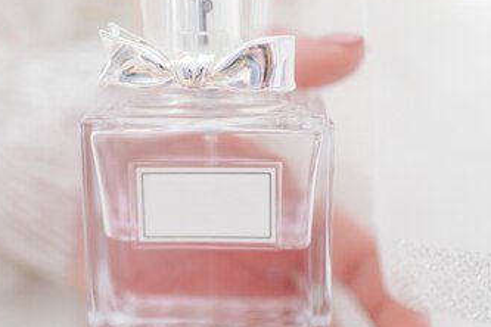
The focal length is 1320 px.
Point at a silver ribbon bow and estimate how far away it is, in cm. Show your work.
Pixel: (199, 67)
Edge pixels: (108, 61), (292, 68)
Size in pixels = √((292 - 108)² + (68 - 61)²) = 184 px
Physical size ≈ 5.3 cm
Distance = focal length × physical size / size in pixels = 1320 × 5.3 / 184 = 38.0 cm
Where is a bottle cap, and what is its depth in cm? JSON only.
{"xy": [205, 2], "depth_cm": 37.9}
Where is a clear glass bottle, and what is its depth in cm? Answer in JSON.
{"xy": [208, 176], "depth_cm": 38.4}
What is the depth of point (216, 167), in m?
0.390
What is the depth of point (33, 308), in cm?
47.3
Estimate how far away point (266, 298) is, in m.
0.420
